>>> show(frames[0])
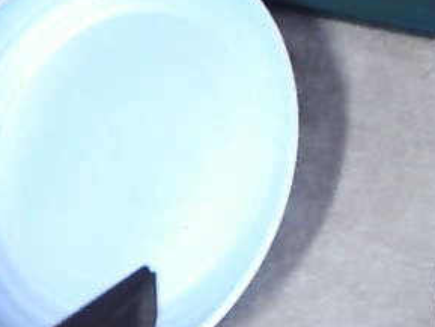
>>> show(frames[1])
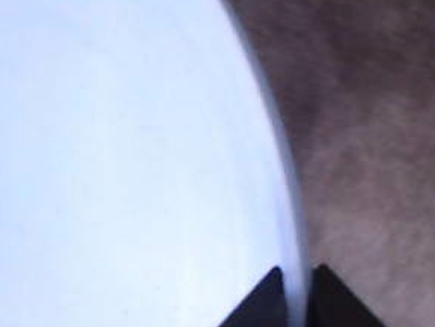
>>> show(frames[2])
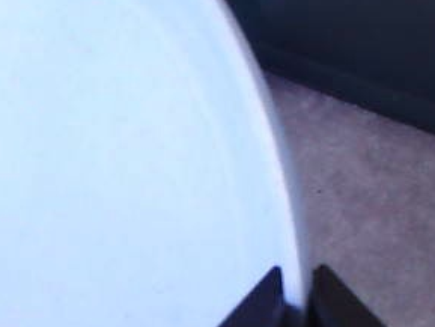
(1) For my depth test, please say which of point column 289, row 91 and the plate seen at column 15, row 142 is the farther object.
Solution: point column 289, row 91
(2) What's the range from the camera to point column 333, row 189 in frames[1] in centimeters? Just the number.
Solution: 17.3
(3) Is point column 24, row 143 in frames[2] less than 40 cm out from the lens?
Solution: yep
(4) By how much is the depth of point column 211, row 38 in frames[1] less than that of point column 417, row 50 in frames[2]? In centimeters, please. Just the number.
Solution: 18.7
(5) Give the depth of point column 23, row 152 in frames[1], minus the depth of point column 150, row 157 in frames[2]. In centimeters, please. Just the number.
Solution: 3.3
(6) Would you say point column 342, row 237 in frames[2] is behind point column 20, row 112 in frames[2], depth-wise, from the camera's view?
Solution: yep
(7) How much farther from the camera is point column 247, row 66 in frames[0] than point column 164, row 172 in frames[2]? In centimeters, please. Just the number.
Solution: 15.6
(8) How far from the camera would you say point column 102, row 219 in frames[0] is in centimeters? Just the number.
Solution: 32.3
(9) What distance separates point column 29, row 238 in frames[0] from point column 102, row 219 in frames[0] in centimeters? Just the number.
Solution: 4.3
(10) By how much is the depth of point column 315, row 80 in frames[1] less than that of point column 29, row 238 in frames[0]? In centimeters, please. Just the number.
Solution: 16.9
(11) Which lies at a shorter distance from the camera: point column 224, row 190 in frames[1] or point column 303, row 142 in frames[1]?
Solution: point column 224, row 190 in frames[1]
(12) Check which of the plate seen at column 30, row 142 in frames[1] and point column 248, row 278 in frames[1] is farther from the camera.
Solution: plate seen at column 30, row 142 in frames[1]
